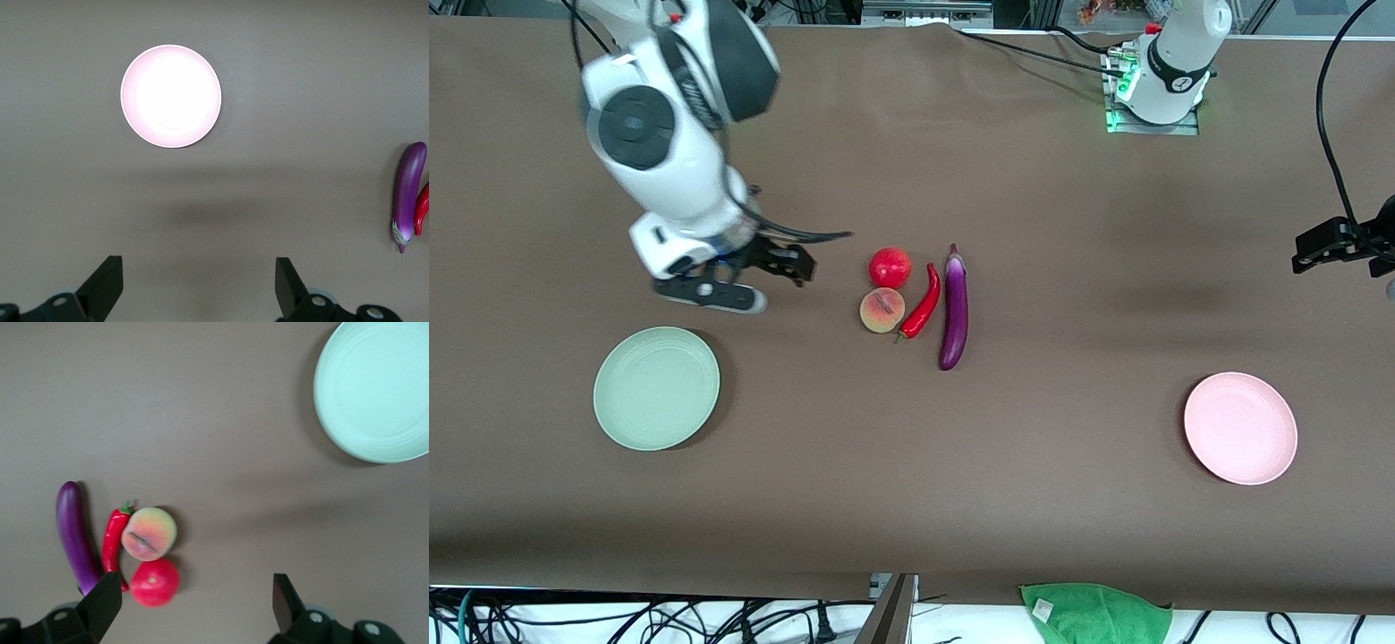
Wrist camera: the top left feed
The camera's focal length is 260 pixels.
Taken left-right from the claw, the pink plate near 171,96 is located 82 millimeters left.
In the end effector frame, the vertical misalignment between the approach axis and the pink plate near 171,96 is 167 millimeters up.
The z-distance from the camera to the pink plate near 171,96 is 525 millimeters.
